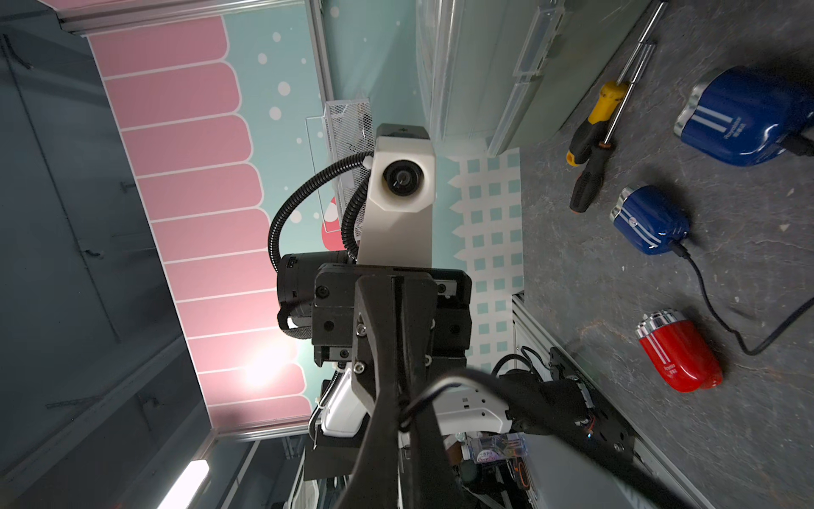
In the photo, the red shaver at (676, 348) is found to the right of the gripper.
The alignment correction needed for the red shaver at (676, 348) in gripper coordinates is 27.2 cm right and 12.3 cm down.
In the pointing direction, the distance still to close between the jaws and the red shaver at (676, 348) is 15.0 cm.
